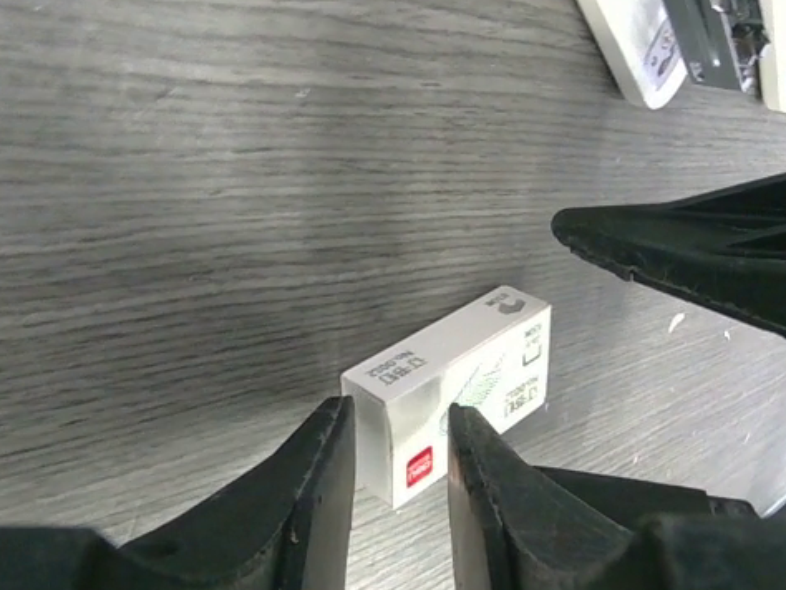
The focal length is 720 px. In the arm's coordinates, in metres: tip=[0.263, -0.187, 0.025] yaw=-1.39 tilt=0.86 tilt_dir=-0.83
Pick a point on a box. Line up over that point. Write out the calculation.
Box: pixel (470, 363)
Where the gripper would land: (394, 413)
Offset right in the image ≈ 0.021 m
Offset up in the image ≈ 0.005 m
Image right, in the arm's axes = (cos(yaw), sin(yaw)) = (cos(-1.39), sin(-1.39)) = (0.180, -0.984)
Image up, in the arm's axes = (-sin(yaw), cos(yaw)) = (0.984, 0.180)
Move = offset right * image right + offset up * image up = 0.021 * (0.180, -0.984) + 0.005 * (0.984, 0.180) = (0.009, -0.020) m
New position = tip + move = (0.263, -0.187) + (0.009, -0.020) = (0.272, -0.207) m
Length of the move = sqrt(0.009^2 + (-0.020)^2) = 0.022 m
Lined up before moving (within 0.02 m)? 0.022 >= 0.02, so no
